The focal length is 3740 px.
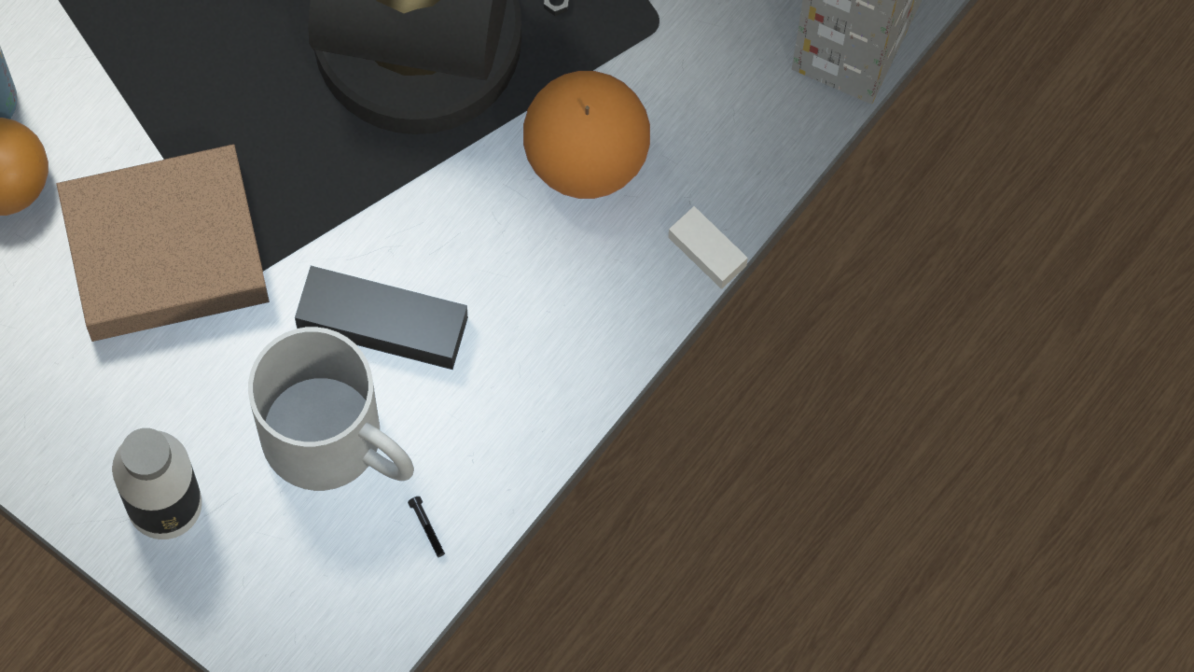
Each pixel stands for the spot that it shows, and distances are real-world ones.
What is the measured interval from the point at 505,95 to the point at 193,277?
247mm

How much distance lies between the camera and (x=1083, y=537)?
334.1 cm

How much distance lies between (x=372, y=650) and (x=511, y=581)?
0.944 meters

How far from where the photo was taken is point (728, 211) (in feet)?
8.121

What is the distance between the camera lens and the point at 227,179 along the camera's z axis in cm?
244.0

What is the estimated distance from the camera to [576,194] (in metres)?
2.438

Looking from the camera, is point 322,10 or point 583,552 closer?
point 322,10

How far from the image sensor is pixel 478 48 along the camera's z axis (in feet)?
7.808

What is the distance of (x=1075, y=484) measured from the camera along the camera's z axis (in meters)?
3.356

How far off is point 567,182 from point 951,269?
1050mm

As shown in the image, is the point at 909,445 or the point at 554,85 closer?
the point at 554,85

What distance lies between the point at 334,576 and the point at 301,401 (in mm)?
118

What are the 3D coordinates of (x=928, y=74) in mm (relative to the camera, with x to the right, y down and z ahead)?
(308, -243, 3477)

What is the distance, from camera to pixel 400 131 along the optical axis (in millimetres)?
2481

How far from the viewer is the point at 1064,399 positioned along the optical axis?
3380 mm

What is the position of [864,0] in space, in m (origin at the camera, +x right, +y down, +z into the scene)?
(0.168, -0.211, 2.352)
